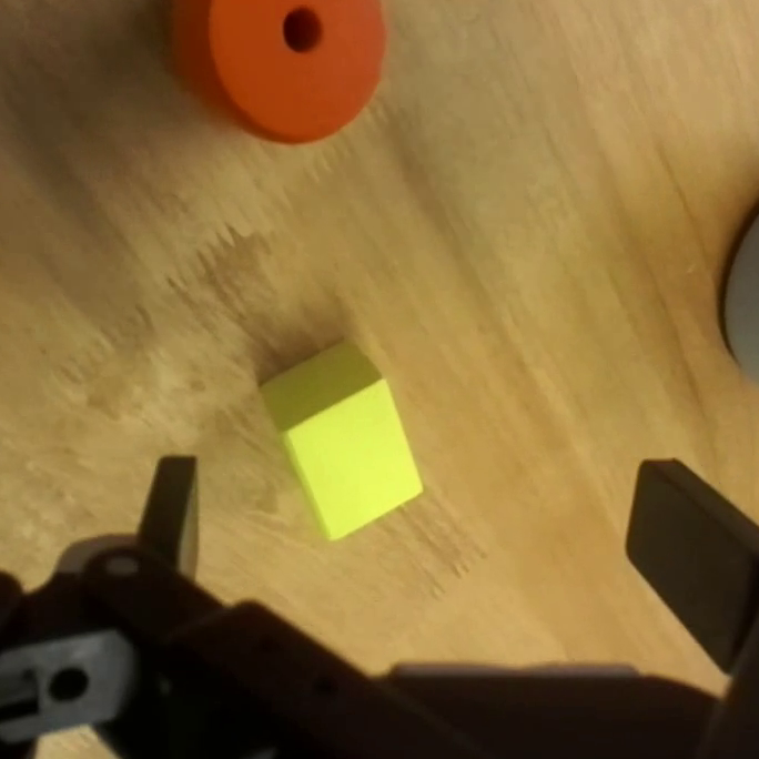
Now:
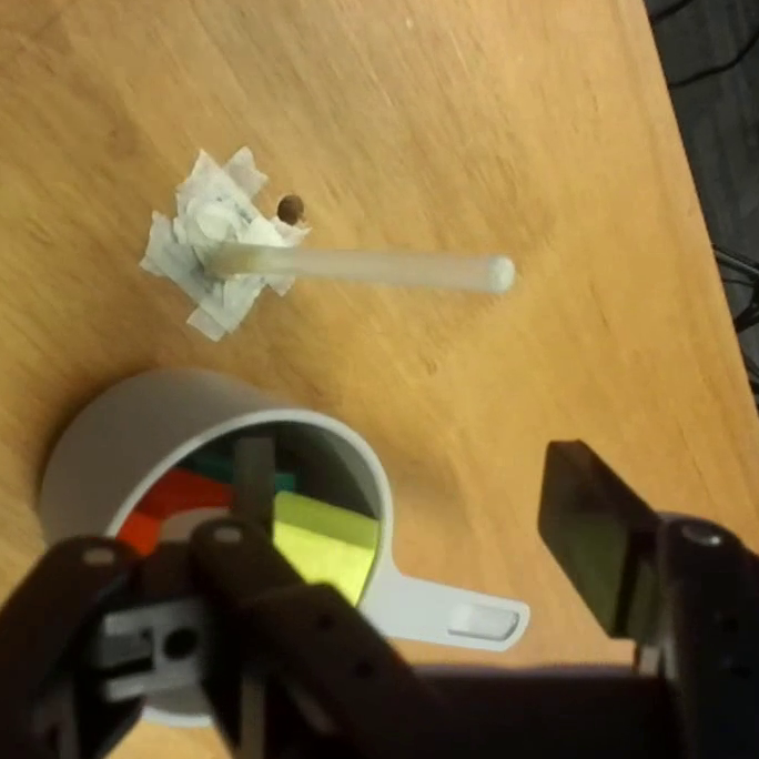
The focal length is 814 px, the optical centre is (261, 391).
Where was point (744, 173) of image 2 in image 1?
out of view
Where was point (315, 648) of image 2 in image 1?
on the gripper
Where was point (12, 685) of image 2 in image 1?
on the gripper
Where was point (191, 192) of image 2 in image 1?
out of view
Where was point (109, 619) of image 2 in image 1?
on the gripper
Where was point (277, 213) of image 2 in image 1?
out of view
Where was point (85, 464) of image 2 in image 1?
out of view
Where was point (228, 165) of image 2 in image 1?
out of view
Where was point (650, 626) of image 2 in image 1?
on the gripper
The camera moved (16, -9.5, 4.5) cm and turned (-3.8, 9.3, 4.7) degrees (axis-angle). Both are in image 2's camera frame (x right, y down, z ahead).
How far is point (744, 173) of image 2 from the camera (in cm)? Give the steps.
In image 1: out of view, so can't triangulate
Estimated depth ≈ 161.4 cm
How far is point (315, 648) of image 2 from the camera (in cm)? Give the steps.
In image 1: it moves with the camera, so can't triangulate
Estimated depth ≈ 9.0 cm
